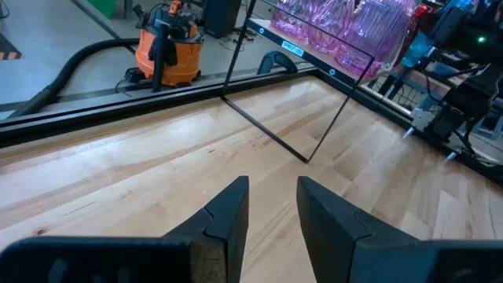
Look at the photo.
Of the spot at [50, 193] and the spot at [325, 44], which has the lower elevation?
It's the spot at [50, 193].

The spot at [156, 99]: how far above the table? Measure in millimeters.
Its height is 16 mm.

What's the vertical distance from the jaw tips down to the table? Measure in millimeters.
The tips are 155 mm up.

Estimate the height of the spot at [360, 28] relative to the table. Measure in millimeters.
Its height is 197 mm.

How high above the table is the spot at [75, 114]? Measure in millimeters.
It's 16 mm up.

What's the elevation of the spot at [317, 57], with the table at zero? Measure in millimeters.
Its height is 146 mm.

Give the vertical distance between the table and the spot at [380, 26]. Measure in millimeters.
It's 208 mm up.

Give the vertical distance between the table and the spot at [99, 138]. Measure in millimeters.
It's 0 mm up.

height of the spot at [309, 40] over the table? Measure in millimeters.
Its height is 154 mm.

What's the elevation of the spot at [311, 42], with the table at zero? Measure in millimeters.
It's 153 mm up.

